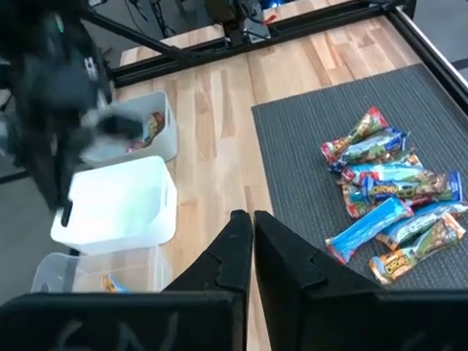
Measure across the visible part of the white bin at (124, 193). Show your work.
Real span ≈ 15.5 cm
Edge pixels: (104, 167), (121, 250)
Apparent span = sqrt((121 - 104)^2 + (250 - 167)^2) = 85 px
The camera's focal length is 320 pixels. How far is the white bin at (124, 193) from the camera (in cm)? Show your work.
Distance from the camera = focal length * real span / apparent span = 320 * 15.5 / 85 = 58.4 cm
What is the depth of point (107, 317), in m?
0.035
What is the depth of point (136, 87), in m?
0.863
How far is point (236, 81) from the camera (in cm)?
76.7
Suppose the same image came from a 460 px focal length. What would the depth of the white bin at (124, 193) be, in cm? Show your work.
Distance from the camera = focal length * real span / apparent span = 460 * 15.5 / 85 = 83.9 cm
